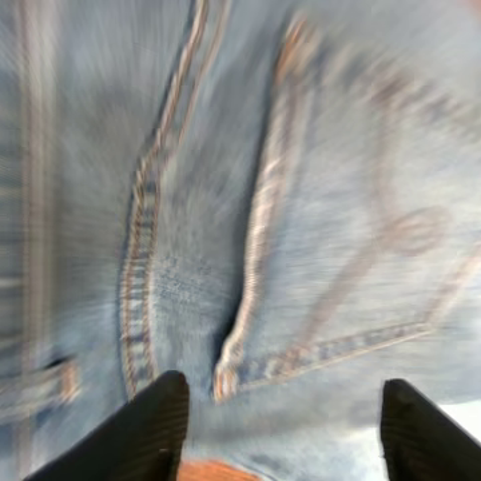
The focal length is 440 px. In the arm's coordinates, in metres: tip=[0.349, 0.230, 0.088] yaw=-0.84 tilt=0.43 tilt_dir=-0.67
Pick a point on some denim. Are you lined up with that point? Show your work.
Denim: pixel (278, 198)
Spot straight below the gripper: (186, 239)
Gap right in the image ~ 0.041 m
Gap up in the image ~ 0.013 m
Image right, in the arm's axes = (cos(yaw), sin(yaw)) = (cos(-0.84), sin(-0.84)) = (0.667, -0.745)
Image up, in the arm's axes = (-sin(yaw), cos(yaw)) = (0.745, 0.667)
Move = gap right * image right + gap up * image up = 0.041 * (0.667, -0.745) + 0.013 * (0.745, 0.667) = (0.037, -0.022) m
Target = tip + move = (0.349, 0.230) + (0.037, -0.022) = (0.386, 0.208) m
Length of the move = sqrt(0.037**2 + (-0.022)**2) = 0.043 m
Lined up (within 0.02 m)? 0.043 >= 0.02, so no
